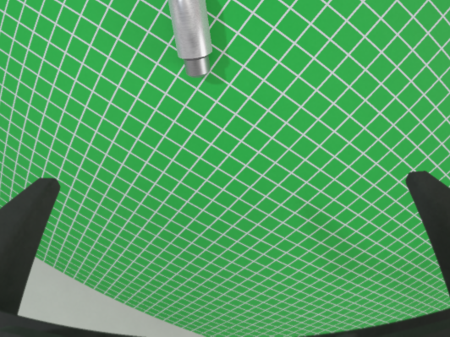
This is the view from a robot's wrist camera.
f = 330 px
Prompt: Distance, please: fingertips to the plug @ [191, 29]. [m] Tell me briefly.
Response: The plug @ [191, 29] sits 0.109 m from the gripper's fingertips.

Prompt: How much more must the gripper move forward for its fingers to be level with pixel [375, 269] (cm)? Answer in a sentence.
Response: In the pointing direction, the distance still to close between the jaws and pixel [375, 269] is 9.5 cm.

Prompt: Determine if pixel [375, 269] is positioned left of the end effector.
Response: Nope.

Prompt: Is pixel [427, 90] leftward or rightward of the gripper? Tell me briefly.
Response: Relative to my fingers, pixel [427, 90] is on my right.

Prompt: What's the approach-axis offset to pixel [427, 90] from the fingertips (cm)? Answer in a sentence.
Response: Only counting the approach direction, pixel [427, 90] is forward of the fingertip plane by 10.9 cm.

